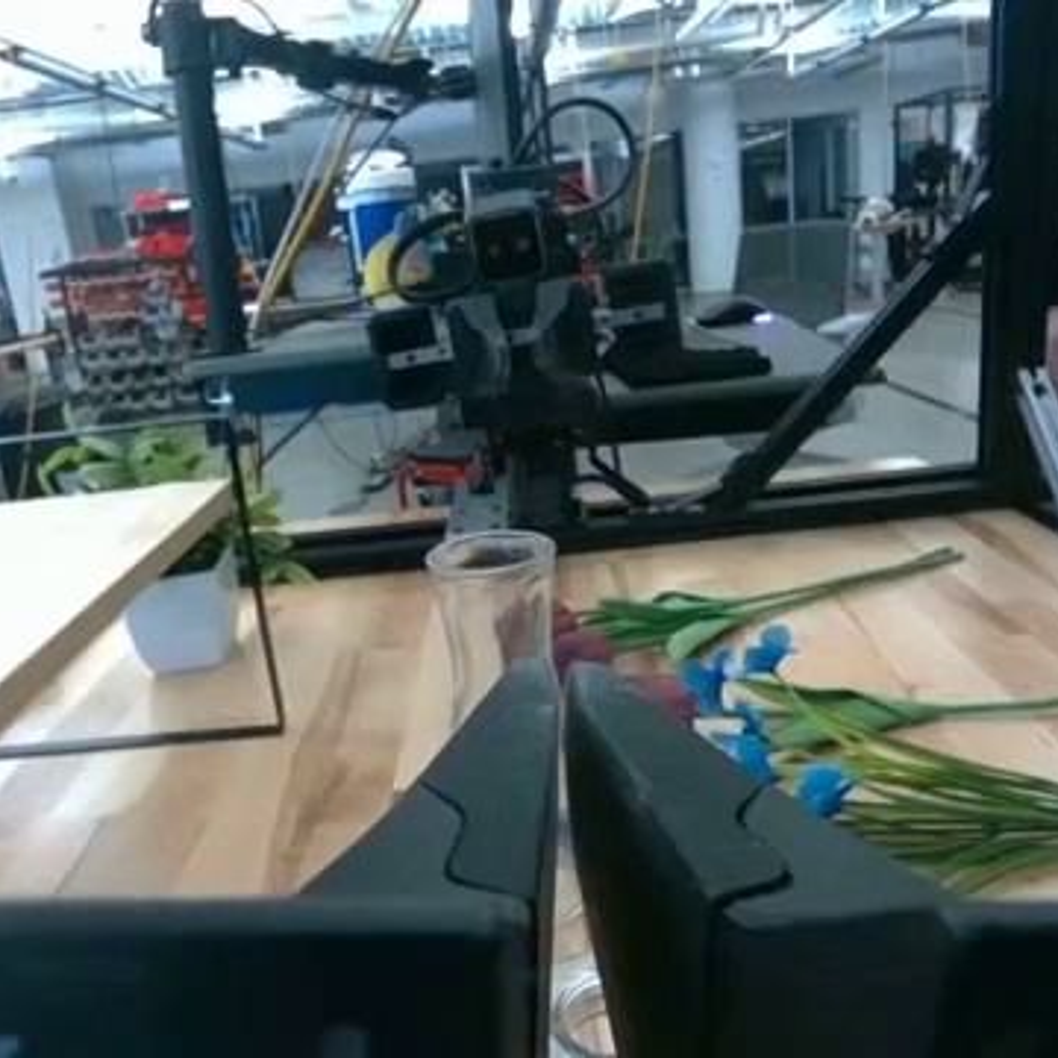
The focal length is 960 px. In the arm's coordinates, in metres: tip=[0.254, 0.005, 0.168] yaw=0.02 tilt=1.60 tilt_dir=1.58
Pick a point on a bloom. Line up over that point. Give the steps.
Bloom: at (768, 656)
Going straight down, the gripper lands: below the picture
Offset right in the picture ~ 0.096 m
Offset up in the picture ~ 0.252 m
Picture right, in the arm's axes = (cos(yaw), sin(yaw)) = (cos(0.02), sin(0.02)) = (1.000, 0.020)
Picture up, in the arm's axes = (-sin(yaw), cos(yaw)) = (-0.020, 1.000)
Move = offset right * picture right + offset up * picture up = 0.096 * (1.000, 0.020) + 0.252 * (-0.020, 1.000) = (0.091, 0.254) m
Goal = tip + move = (0.254, 0.005) + (0.091, 0.254) = (0.345, 0.259) m
Distance to move = sqrt(0.091**2 + 0.254**2) = 0.270 m
Lined up already (within 0.02 m)? 0.270 >= 0.02, so no
